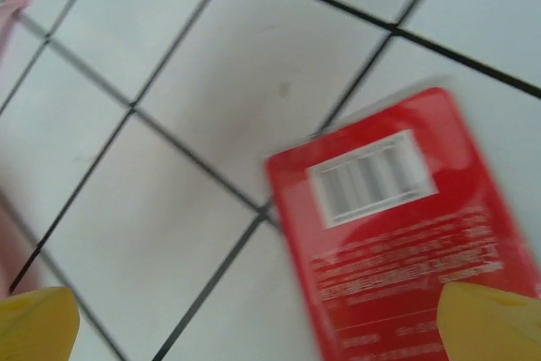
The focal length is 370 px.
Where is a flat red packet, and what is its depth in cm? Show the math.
Location: (398, 239)
Edge pixels: (303, 298), (508, 210)
Size in pixels = √((508 − 303)² + (298 − 210)²) = 223 px
Physical size ≈ 8.0 cm
Distance from the camera = focal length × physical size / size in pixels = 370 × 8.0 / 223 = 13.3 cm
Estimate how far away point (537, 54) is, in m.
0.137
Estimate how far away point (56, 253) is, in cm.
21.0
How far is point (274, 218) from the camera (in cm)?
16.4
